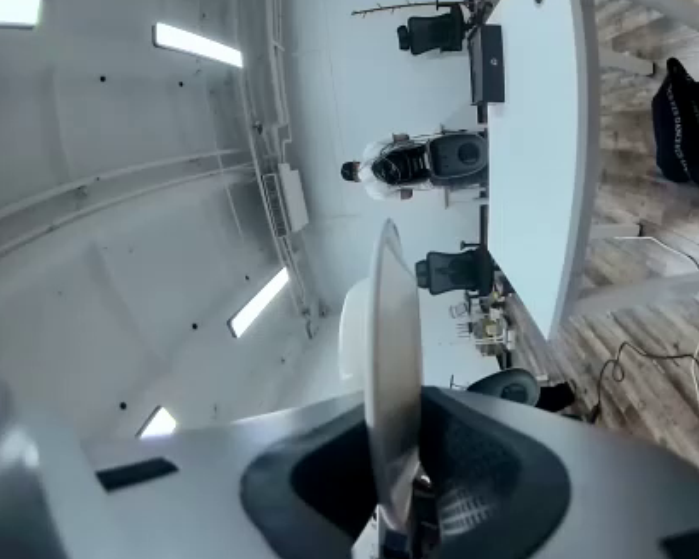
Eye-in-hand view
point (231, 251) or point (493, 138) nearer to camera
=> point (493, 138)
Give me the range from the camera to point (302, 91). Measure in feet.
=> 10.5 ft
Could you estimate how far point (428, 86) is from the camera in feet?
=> 9.0 ft
